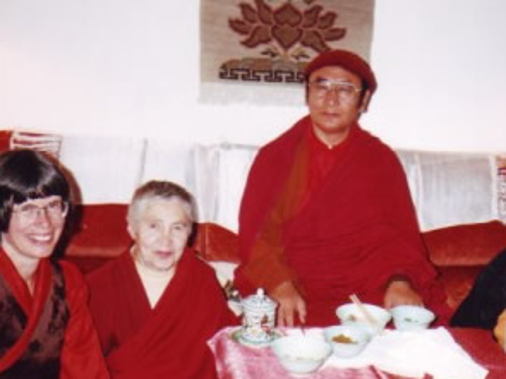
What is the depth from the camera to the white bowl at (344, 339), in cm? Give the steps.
Edges: (324, 335), (371, 335)
Real span across the line of sight ~ 13.0 cm
Apparent span = 371 - 324 = 47 px
Focal length ~ 770 px
Depth = focal length * real span / apparent span = 770 * 13.0 / 47 = 213.0 cm
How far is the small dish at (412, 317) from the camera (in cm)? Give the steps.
Edges: (391, 317), (435, 317)
Real span across the line of sight ~ 13.6 cm
Apparent span = 435 - 391 = 44 px
Depth = focal length * real span / apparent span = 770 * 13.6 / 44 = 238.0 cm
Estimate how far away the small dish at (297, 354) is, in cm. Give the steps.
Edges: (271, 348), (331, 348)
Real span across the line of sight ~ 16.0 cm
Apparent span = 331 - 271 = 60 px
Depth = focal length * real span / apparent span = 770 * 16.0 / 60 = 205.3 cm
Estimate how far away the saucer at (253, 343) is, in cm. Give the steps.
Edges: (231, 333), (280, 335)
Real span across the line of sight ~ 13.9 cm
Apparent span = sqrt((280 - 231)**2 + (335 - 333)**2) = 49 px
Depth = focal length * real span / apparent span = 770 * 13.9 / 49 = 218.4 cm
